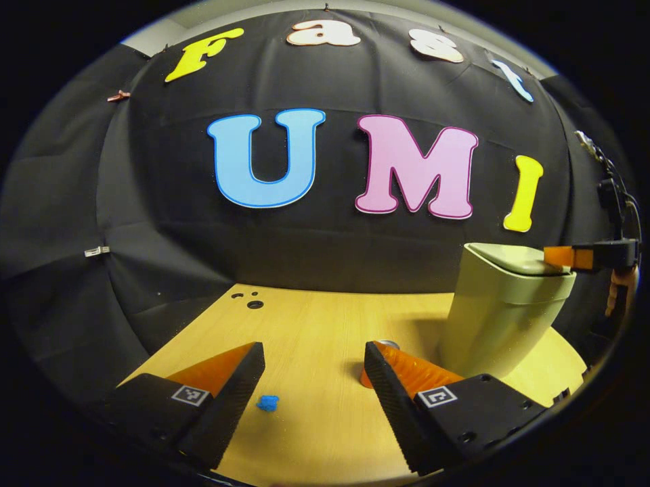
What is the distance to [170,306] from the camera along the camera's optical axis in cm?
64.5

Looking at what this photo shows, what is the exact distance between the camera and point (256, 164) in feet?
1.77

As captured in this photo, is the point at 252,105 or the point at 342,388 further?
the point at 252,105

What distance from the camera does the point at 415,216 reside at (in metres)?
0.57

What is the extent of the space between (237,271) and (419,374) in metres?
0.72

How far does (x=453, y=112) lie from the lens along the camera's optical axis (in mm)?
437

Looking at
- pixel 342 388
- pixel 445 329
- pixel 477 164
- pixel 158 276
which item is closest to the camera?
pixel 342 388

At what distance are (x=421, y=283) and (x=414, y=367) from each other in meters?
0.63

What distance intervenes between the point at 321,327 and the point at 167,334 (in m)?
0.64

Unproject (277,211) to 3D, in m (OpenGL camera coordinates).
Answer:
(-0.131, 0.103, -0.591)

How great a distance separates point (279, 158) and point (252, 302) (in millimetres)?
504

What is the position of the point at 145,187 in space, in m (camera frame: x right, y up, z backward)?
(-0.631, 0.235, -0.552)

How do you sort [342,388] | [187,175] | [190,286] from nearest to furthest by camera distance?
[342,388]
[187,175]
[190,286]

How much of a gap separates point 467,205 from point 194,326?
0.87 metres

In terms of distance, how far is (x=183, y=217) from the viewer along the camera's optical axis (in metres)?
0.60

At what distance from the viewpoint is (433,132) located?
468 millimetres

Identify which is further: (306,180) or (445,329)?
(306,180)

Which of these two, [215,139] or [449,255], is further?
[449,255]

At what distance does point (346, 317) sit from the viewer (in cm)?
58.3

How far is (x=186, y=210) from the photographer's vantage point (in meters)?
0.59

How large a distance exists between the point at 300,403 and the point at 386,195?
1.892 feet

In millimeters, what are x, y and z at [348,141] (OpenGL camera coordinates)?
(64, 303, -509)

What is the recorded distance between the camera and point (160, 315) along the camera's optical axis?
0.61 meters
